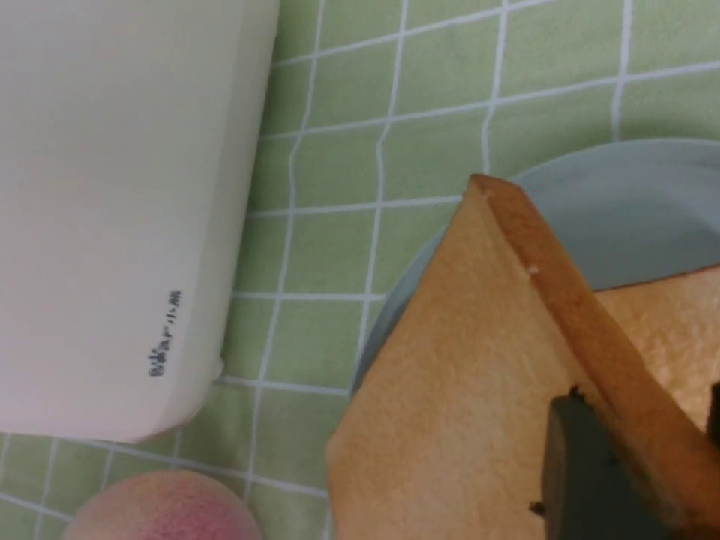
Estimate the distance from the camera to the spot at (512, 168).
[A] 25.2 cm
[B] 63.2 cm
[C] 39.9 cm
A
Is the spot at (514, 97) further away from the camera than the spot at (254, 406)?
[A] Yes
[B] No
B
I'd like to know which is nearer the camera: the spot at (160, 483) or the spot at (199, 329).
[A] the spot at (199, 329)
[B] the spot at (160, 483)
B
